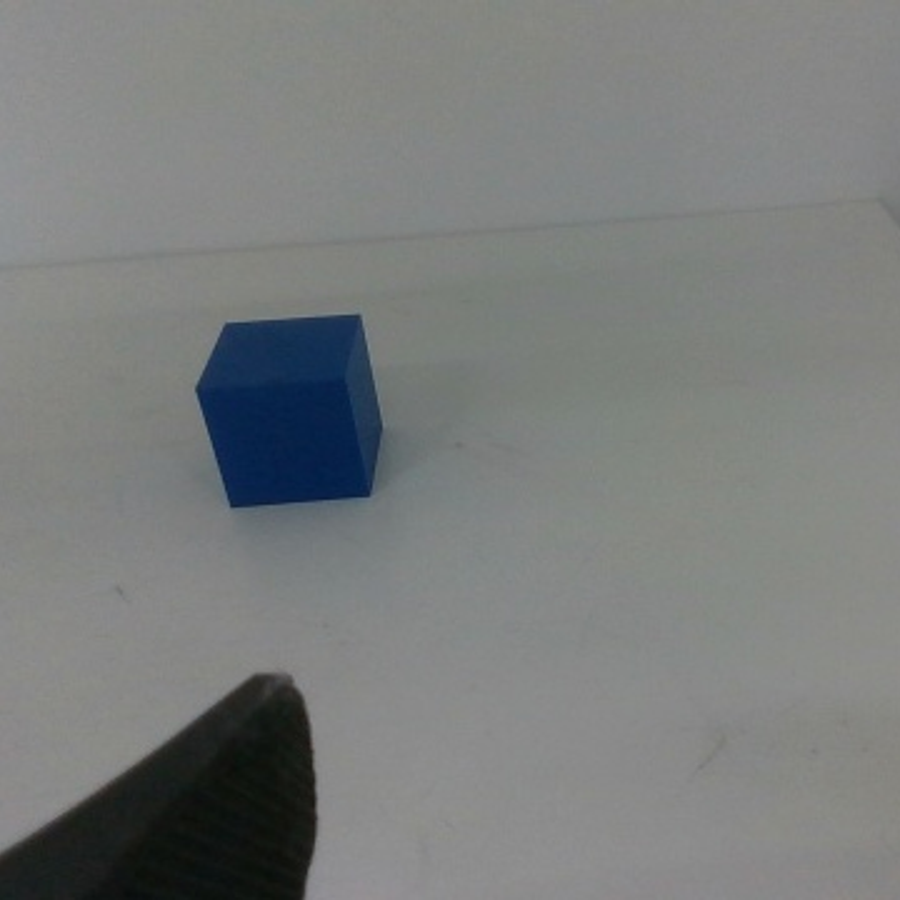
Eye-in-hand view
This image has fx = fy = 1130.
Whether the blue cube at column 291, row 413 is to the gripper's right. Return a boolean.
False
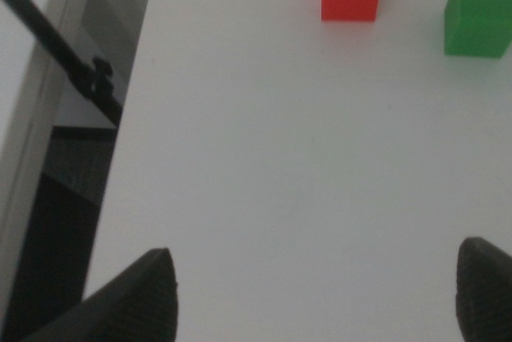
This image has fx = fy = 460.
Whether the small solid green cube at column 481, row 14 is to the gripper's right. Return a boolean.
True
